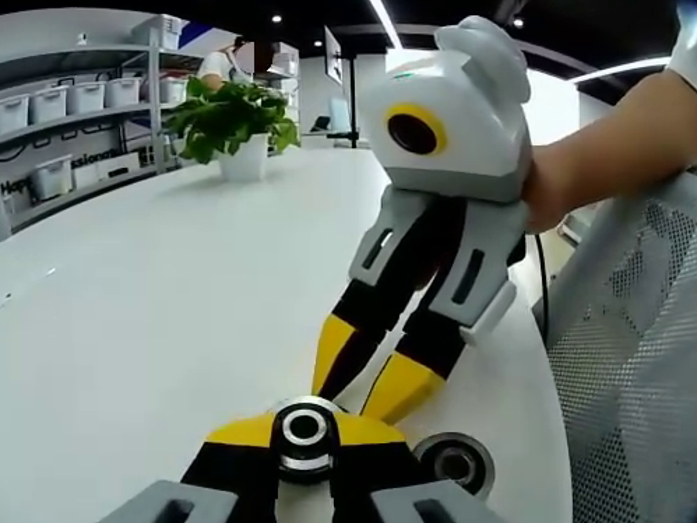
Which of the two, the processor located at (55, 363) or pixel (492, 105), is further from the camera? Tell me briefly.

I'd need a view that shows the processor, and this one doesn't.

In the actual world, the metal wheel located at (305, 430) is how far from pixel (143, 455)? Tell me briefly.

I get 0.089 m.

